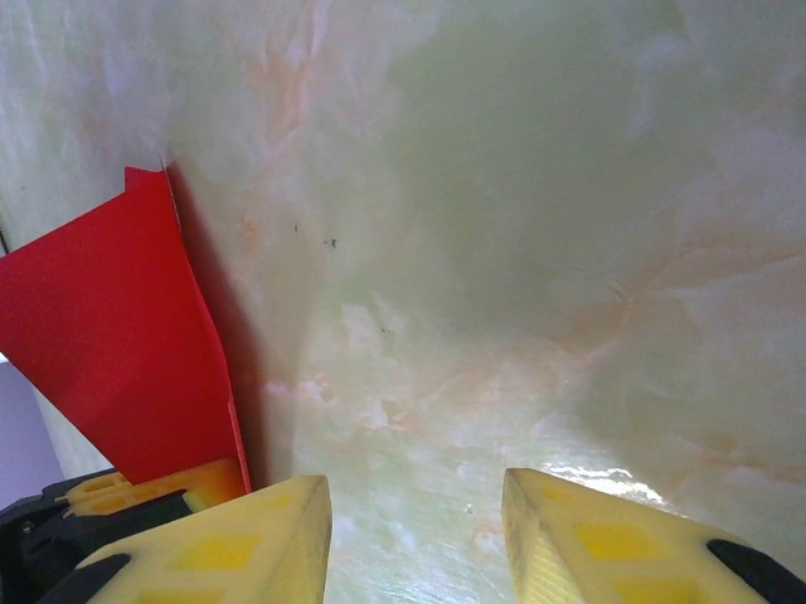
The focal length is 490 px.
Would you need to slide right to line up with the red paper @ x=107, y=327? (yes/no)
No
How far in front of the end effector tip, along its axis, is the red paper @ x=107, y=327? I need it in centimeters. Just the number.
9.0
